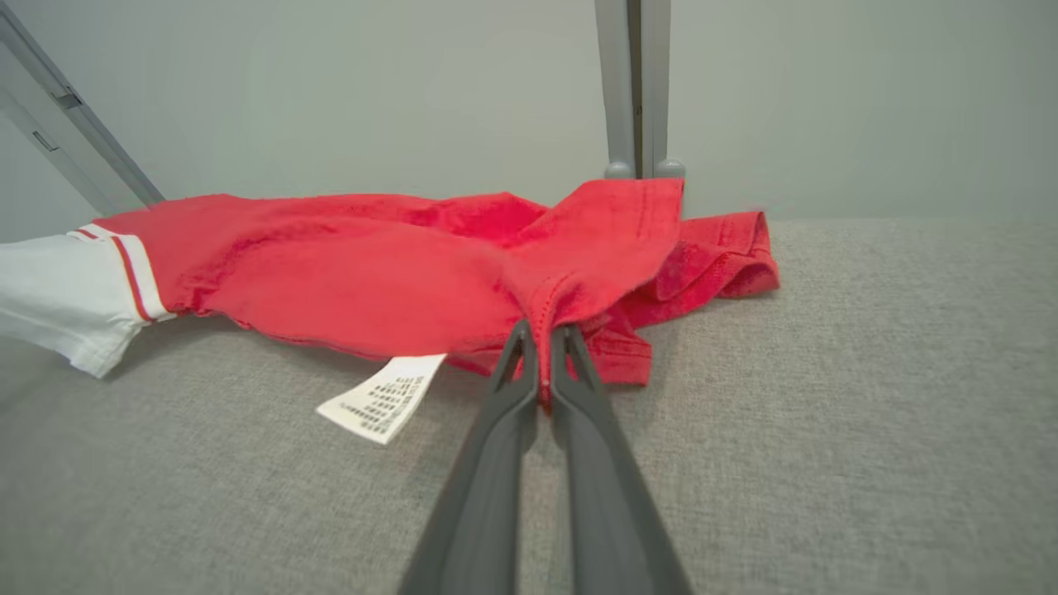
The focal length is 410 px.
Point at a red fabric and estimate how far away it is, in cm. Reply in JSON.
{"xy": [376, 275], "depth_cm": 18.8}
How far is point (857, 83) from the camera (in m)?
0.44
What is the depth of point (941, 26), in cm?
38.9
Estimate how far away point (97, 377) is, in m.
0.24
